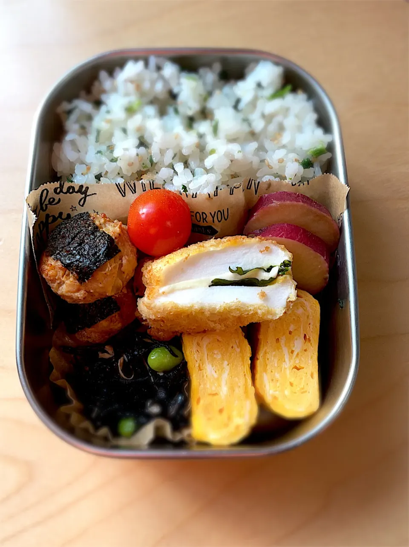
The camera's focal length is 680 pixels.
Query: Does the aluminum bento box @ (331,297) measure wider than 0.07 metres across? Return a boolean.
Result: True
Query: At what distance from the camera does the aluminum bento box @ (331,297) appear (meters)? No need to be exact.
Result: 0.27 metres.
